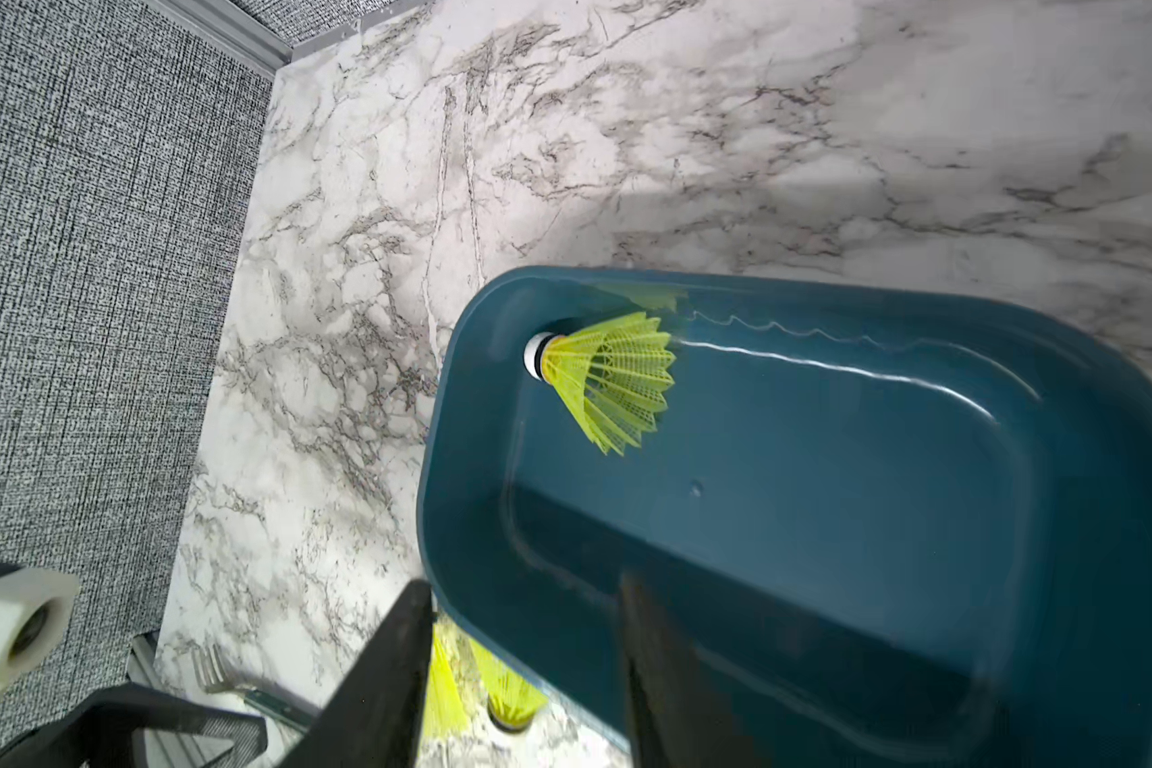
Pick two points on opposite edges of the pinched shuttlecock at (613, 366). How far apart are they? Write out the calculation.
Actual size ~ 5.8 cm
Endpoints: (568, 408), (657, 327)
Size in pixels = sqrt((657 - 568)**2 + (408 - 327)**2) = 120 px
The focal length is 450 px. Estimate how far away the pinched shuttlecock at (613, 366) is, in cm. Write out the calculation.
Depth = focal length * actual size / size in pixels = 450 * 5.8 / 120 = 21.8 cm
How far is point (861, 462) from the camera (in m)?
0.186
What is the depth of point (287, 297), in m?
0.483
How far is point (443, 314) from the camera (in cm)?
34.4
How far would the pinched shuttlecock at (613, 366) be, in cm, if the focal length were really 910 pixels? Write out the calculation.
Depth = focal length * actual size / size in pixels = 910 * 5.8 / 120 = 44.0 cm
